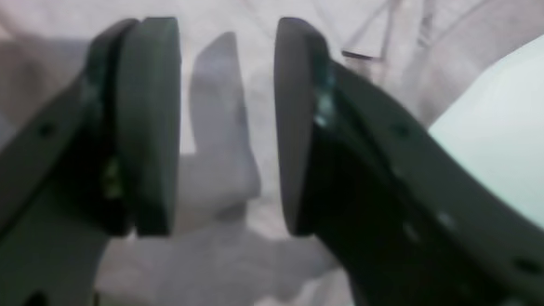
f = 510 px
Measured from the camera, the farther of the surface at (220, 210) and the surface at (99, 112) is the surface at (220, 210).
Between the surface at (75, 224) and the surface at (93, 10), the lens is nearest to the surface at (75, 224).
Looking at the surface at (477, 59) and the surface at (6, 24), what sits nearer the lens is the surface at (6, 24).
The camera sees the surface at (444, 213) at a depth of 7 centimetres.
